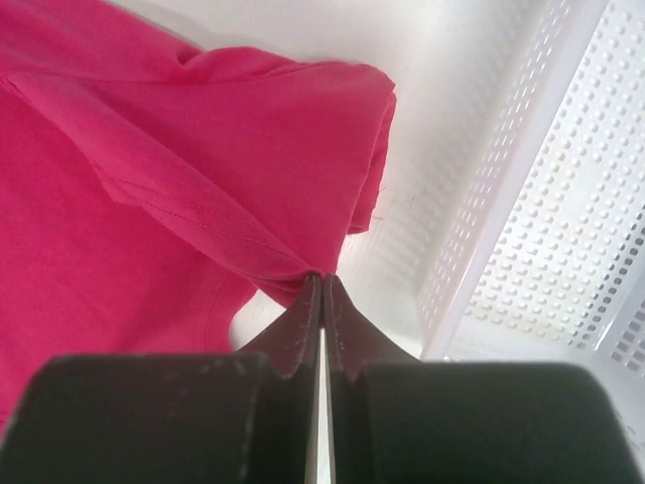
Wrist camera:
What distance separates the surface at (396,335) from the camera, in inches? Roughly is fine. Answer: 13 inches.
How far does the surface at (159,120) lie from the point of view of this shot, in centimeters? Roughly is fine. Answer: 24 centimeters.
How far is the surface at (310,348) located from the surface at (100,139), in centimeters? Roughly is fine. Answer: 20 centimeters.
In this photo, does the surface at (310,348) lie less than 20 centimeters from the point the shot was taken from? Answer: Yes.
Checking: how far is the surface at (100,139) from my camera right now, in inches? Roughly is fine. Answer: 9 inches.
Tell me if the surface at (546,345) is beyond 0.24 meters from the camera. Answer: Yes.
